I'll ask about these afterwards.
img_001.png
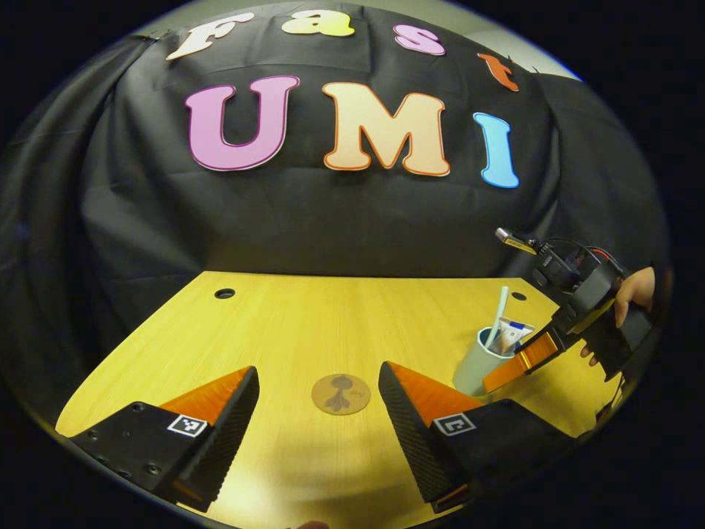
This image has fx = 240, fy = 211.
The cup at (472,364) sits 28.0 centimetres from the camera.
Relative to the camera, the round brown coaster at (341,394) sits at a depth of 28.7 centimetres.
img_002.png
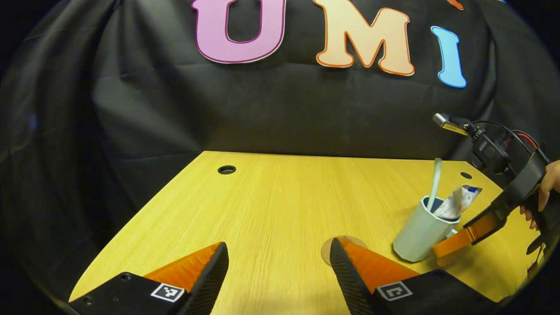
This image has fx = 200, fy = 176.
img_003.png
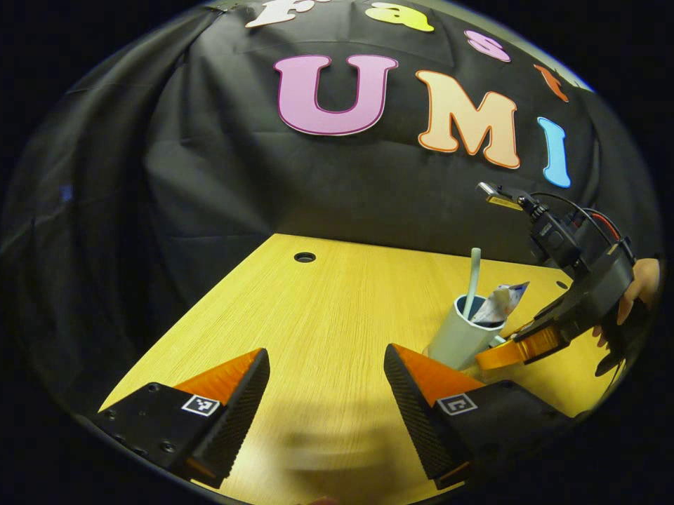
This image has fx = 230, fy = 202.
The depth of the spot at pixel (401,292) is 43.7 centimetres.
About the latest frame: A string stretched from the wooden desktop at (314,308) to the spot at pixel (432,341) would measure 20.3 centimetres.
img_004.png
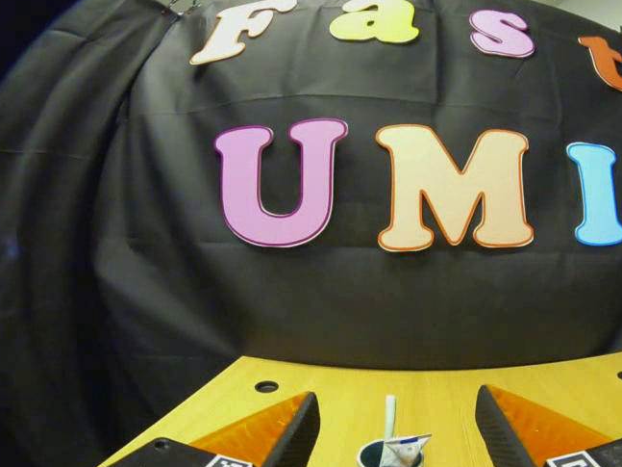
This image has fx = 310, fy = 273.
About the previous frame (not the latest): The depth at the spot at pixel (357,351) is 29.0 centimetres.
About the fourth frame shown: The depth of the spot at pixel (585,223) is 49.3 centimetres.
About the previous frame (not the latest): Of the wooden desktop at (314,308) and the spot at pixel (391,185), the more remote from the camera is the spot at pixel (391,185).
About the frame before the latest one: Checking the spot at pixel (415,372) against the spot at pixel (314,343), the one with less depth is the spot at pixel (415,372).
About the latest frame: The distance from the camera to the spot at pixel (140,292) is 71.7 centimetres.
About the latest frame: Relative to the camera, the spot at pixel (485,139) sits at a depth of 56.8 centimetres.
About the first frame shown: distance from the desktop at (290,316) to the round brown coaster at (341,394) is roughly 23.1 centimetres
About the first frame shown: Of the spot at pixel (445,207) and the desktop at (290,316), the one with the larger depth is the spot at pixel (445,207).
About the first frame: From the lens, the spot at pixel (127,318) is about 53.3 centimetres away.
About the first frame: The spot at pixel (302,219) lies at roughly 58.7 centimetres from the camera.
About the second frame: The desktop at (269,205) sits 41.7 centimetres from the camera.
